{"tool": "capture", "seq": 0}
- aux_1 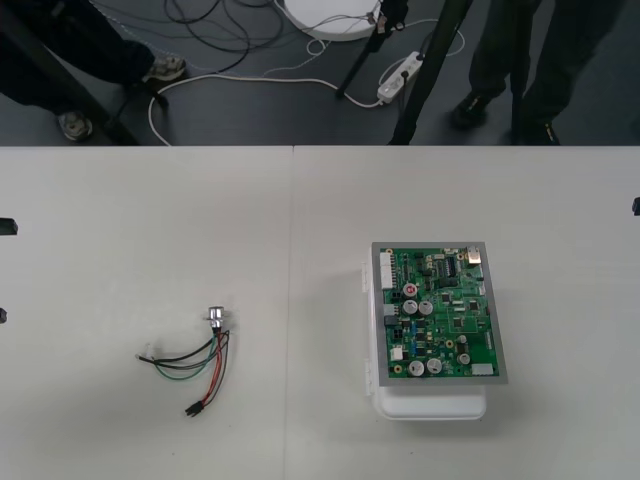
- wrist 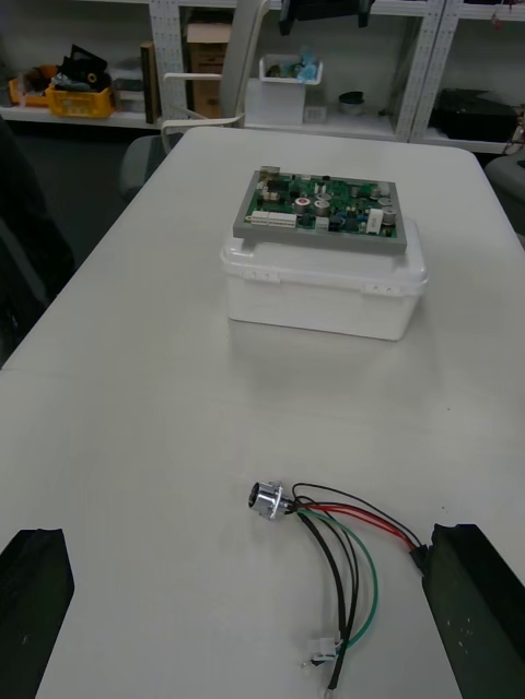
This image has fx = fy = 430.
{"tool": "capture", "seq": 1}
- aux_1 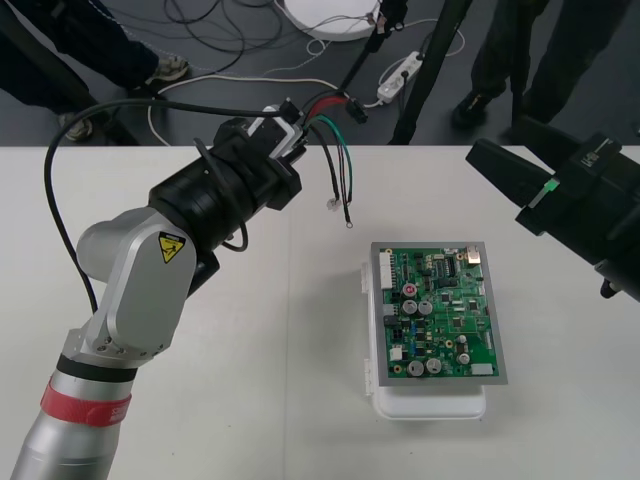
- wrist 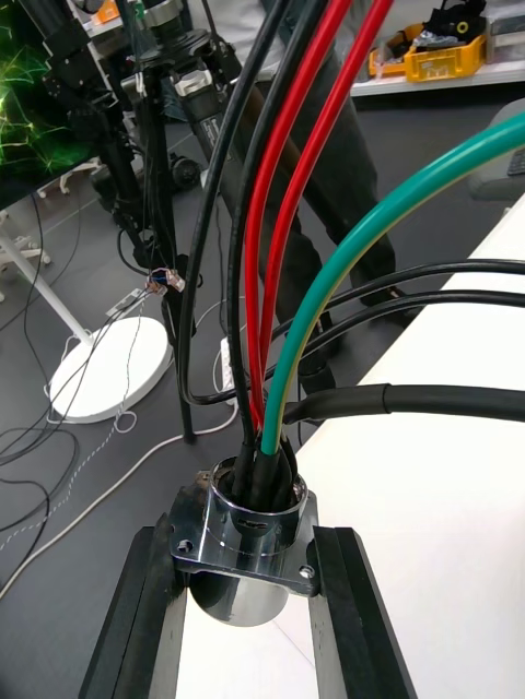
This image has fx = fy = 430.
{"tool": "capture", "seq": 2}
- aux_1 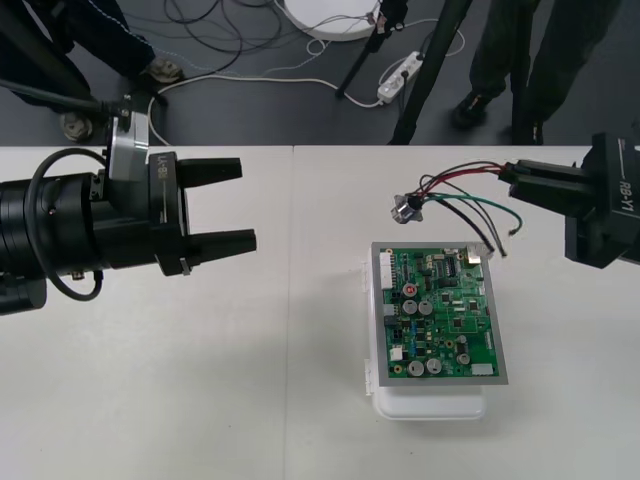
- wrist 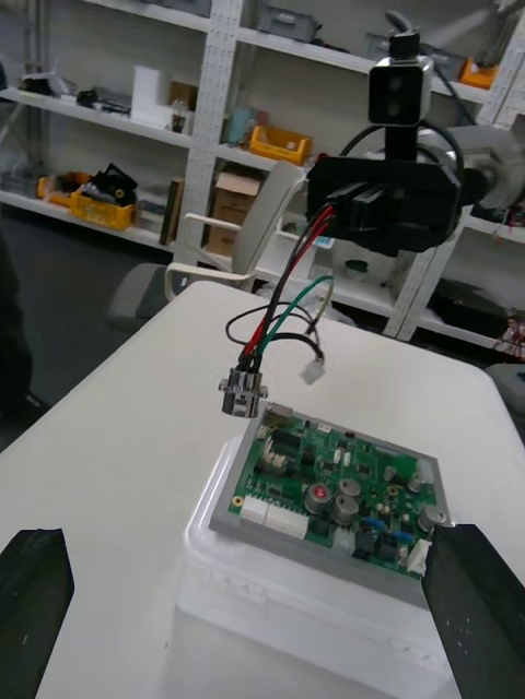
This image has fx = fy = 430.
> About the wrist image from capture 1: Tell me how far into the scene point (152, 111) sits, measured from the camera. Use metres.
approx. 0.58 m
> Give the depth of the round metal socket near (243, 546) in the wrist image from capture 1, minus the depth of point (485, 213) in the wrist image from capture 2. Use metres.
-2.24 m
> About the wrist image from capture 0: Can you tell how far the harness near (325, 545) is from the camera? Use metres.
approx. 0.38 m
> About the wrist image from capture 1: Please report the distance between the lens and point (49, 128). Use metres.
approx. 1.46 m
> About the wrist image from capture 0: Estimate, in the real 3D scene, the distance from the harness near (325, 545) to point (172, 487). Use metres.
approx. 0.15 m
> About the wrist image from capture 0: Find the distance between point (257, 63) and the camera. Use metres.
approx. 2.64 m
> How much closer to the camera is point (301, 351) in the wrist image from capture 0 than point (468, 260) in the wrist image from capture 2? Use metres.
2.29 m
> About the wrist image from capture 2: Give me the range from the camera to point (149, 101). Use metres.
approx. 2.50 m
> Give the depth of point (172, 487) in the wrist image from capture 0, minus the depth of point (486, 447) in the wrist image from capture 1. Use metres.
0.09 m
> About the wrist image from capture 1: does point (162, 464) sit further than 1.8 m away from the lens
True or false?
false
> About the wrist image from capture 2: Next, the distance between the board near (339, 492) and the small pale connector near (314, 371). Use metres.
approx. 0.48 m
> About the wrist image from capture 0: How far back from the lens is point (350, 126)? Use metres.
approx. 2.78 m
